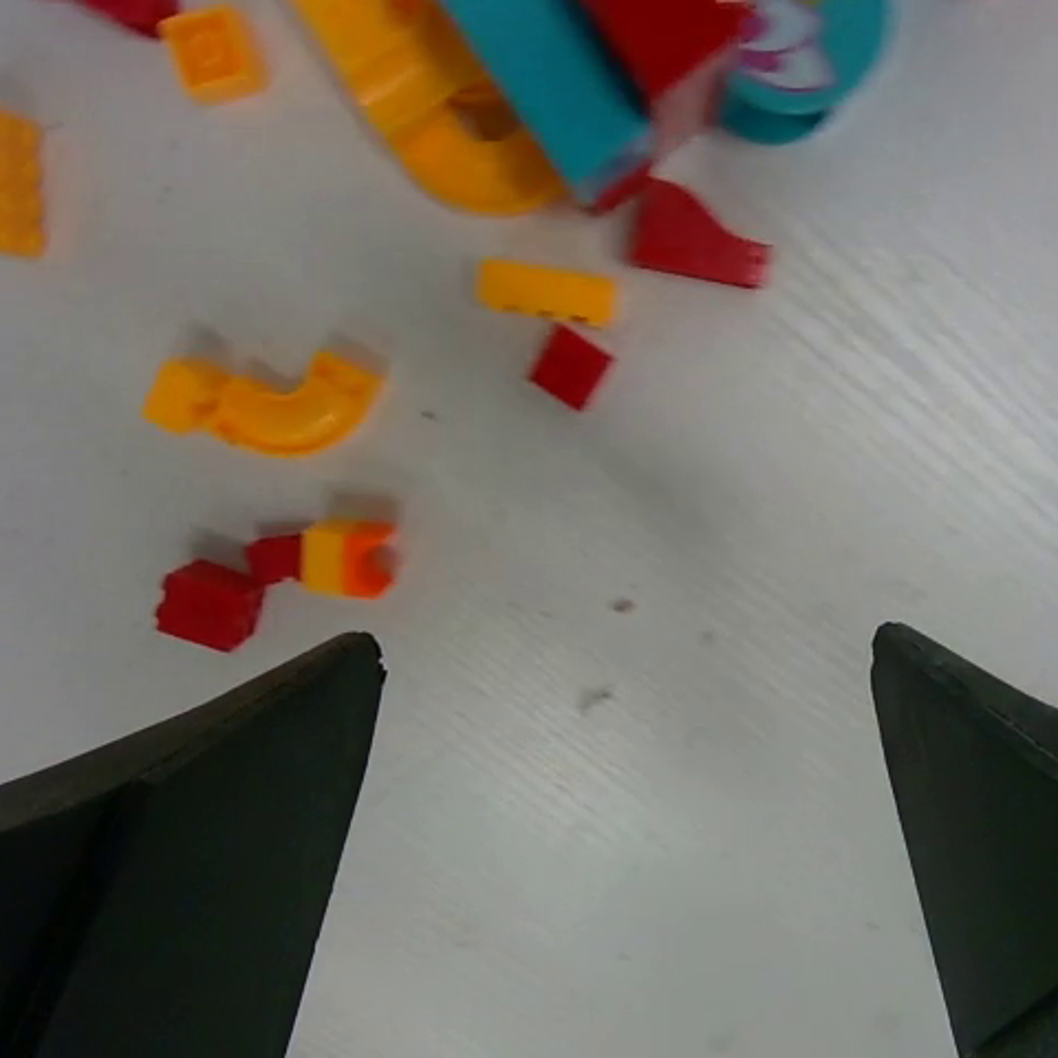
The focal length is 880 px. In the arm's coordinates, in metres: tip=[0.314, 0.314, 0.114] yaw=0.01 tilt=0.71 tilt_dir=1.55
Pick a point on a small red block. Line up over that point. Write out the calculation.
Small red block: at (569, 369)
Spot straight below the gripper: (627, 557)
Error right in the image ≈ -0.014 m
Error up in the image ≈ 0.049 m
Image right, in the arm's axes = (cos(yaw), sin(yaw)) = (cos(0.01), sin(0.01)) = (1.000, 0.010)
Image up, in the arm's axes = (-sin(yaw), cos(yaw)) = (-0.010, 1.000)
Move = error right × image right + error up × image up = -0.014 × (1.000, 0.010) + 0.049 × (-0.010, 1.000) = (-0.014, 0.049) m
Goal = tip + move = (0.314, 0.314) + (-0.014, 0.049) = (0.300, 0.363) m
Length of the move = √((-0.014)² + 0.049²) = 0.051 m
Lined up already (within 0.02 m)? 0.051 ≥ 0.02, so no
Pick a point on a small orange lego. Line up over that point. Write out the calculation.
Small orange lego: at (221, 67)
Spot straight below the gripper: (627, 557)
Error right in the image ≈ -0.090 m
Error up in the image ≈ 0.118 m
Image right, in the arm's axes = (cos(yaw), sin(yaw)) = (cos(0.01), sin(0.01)) = (1.000, 0.010)
Image up, in the arm's axes = (-sin(yaw), cos(yaw)) = (-0.010, 1.000)
Move = error right × image right + error up × image up = -0.090 × (1.000, 0.010) + 0.118 × (-0.010, 1.000) = (-0.091, 0.117) m
Goal = tip + move = (0.314, 0.314) + (-0.091, 0.117) = (0.223, 0.431) m
Length of the move = √((-0.091)² + 0.117²) = 0.148 m
Lined up already (within 0.02 m)? 0.148 ≥ 0.02, so no
